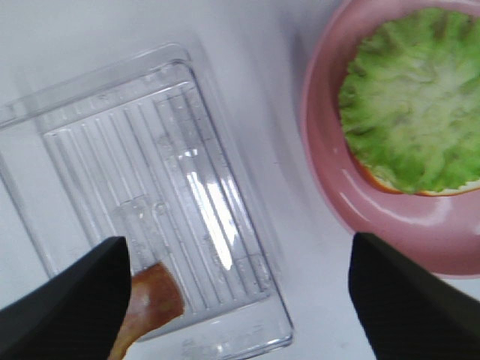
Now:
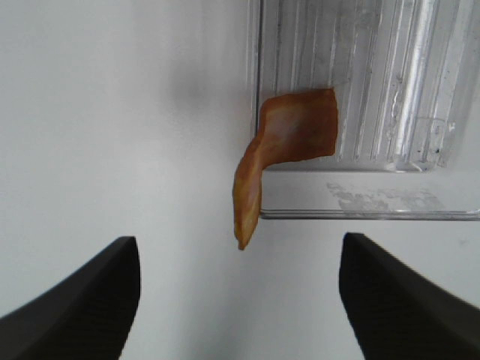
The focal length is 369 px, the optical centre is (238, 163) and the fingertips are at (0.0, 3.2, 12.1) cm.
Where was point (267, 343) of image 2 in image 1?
out of view
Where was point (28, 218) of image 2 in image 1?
out of view
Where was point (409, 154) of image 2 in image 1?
[248, 288]
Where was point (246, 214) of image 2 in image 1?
out of view
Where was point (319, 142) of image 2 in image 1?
[168, 307]
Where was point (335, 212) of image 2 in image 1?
out of view
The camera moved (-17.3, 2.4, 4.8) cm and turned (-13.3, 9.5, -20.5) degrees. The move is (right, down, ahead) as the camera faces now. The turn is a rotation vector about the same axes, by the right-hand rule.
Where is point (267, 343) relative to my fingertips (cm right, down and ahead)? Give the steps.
Same point in image 1: out of view, so can't triangulate
Estimated depth ≈ 29.3 cm
Right of the camera ≈ 2.2 cm
Down from the camera ≈ 14.1 cm
Offset = (right, down, depth) − fingertips = (2.2, 14.1, 29.3) − (0.0, 3.2, 12.1) = (2.2, 10.9, 17.2) cm
Between the fingers? no
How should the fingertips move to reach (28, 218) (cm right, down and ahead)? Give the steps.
Same point in image 1: out of view, so can't triangulate
Estimated depth ≈ 24.7 cm
Right of the camera ≈ -13.9 cm
Down from the camera ≈ 3.6 cm
Offset = (right, down, depth) − fingertips = (-13.9, 3.6, 24.7) − (0.0, 3.2, 12.1) = (-13.9, 0.4, 12.6) cm
Between the fingers? no
